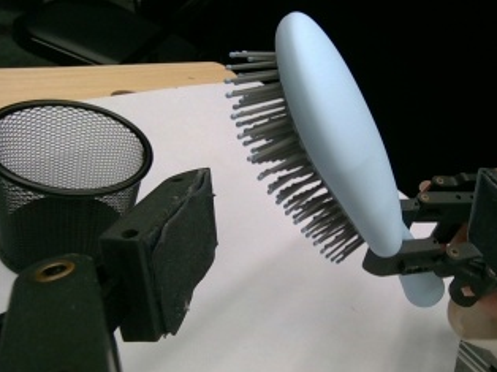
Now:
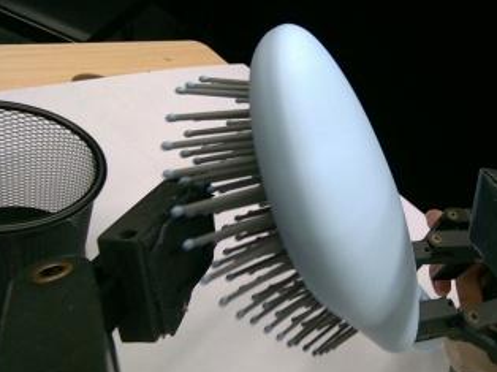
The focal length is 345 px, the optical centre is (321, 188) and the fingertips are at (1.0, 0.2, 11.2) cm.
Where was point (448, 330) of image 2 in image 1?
[434, 263]
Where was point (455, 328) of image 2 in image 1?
[439, 263]
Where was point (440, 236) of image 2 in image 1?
[428, 195]
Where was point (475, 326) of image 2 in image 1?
[455, 259]
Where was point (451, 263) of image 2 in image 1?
[441, 223]
